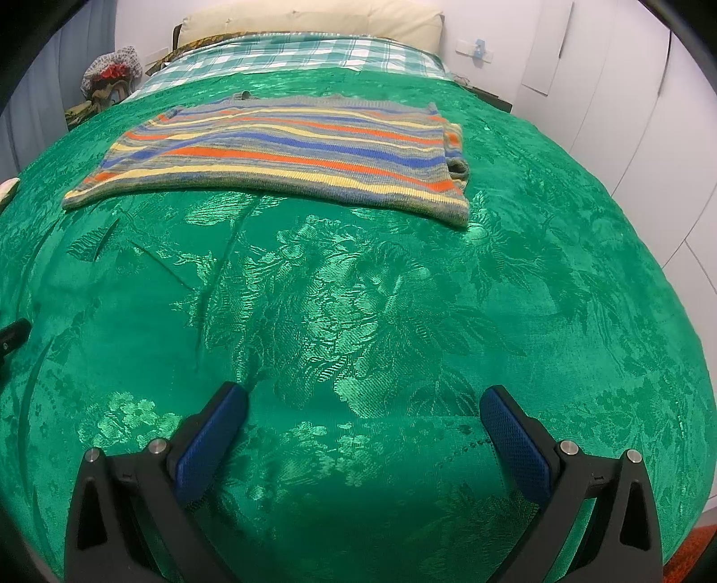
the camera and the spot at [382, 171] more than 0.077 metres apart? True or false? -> true
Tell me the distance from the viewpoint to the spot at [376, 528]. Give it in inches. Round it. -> That's 3 inches.
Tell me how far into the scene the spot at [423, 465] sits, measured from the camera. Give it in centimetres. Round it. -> Roughly 9 centimetres.
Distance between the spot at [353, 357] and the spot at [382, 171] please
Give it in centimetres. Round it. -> Just about 15 centimetres.
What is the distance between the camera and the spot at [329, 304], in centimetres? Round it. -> Close to 12 centimetres.
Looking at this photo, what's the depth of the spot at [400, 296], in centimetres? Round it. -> I'd estimate 13 centimetres.
